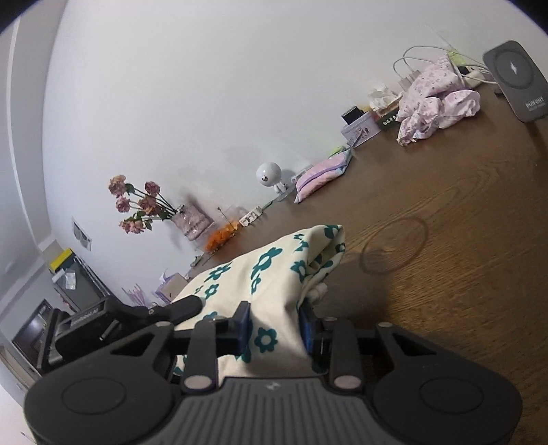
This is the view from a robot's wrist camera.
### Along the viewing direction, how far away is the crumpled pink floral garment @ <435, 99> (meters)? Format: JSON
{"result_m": 0.325}

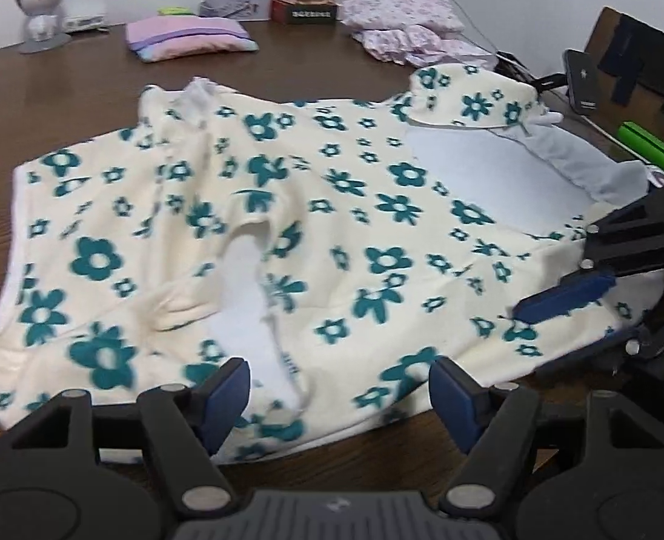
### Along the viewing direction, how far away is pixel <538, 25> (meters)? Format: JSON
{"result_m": 1.051}

